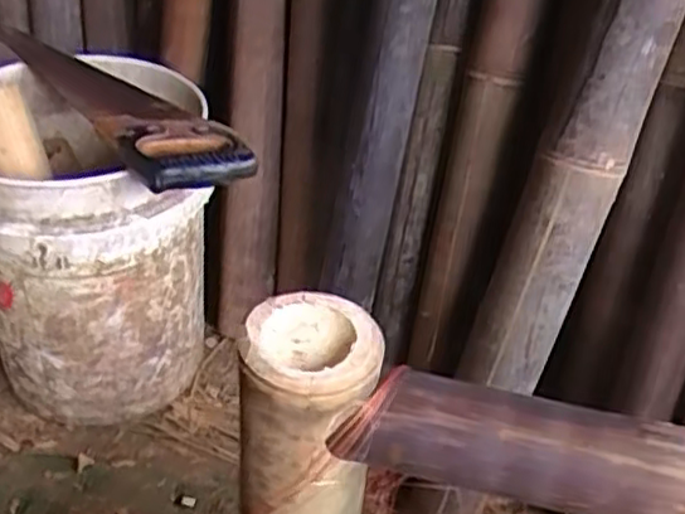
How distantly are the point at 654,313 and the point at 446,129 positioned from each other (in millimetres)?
273

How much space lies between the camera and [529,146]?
83.6cm

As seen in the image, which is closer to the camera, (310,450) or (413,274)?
(310,450)

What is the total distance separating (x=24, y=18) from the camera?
3.817ft

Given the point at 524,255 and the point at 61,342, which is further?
the point at 61,342

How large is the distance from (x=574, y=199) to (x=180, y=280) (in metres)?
0.448

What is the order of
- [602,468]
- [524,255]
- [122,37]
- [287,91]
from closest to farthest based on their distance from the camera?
[602,468]
[524,255]
[287,91]
[122,37]

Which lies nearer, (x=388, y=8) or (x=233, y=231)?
(x=388, y=8)

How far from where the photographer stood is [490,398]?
45.8 centimetres

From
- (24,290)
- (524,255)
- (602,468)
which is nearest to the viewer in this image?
(602,468)

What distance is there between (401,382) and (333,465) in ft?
0.216

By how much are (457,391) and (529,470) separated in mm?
57

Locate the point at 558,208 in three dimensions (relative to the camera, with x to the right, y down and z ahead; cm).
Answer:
(19.4, -4.4, 74.1)

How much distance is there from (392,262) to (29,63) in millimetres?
502

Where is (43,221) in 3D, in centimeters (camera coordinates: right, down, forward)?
(-29.4, -3.5, 78.2)

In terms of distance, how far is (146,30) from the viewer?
1.124 metres

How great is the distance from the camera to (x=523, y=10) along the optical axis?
758 mm

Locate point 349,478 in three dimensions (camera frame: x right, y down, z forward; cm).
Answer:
(0.4, 13.7, 50.3)

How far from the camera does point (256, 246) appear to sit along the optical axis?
1.060 metres

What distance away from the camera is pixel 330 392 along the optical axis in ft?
1.419

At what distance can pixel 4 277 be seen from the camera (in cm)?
85.5

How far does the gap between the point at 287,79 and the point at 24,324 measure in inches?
16.46

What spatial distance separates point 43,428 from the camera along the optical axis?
98.5 centimetres
